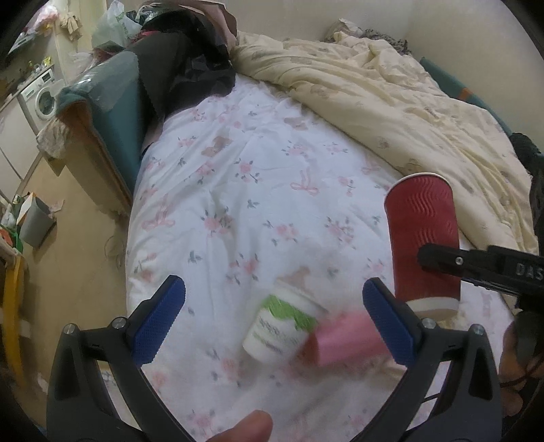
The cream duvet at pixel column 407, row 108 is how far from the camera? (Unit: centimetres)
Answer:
About 49.4 cm.
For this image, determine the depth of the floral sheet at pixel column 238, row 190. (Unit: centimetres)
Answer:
Looks like 32.9 cm.
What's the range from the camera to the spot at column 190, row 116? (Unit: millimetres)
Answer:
The depth is 408 mm.
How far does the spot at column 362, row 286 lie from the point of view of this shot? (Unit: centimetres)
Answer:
Its depth is about 27.1 cm.
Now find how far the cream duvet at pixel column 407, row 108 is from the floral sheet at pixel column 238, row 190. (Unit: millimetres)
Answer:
approx 593 mm
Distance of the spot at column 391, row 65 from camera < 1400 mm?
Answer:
Yep
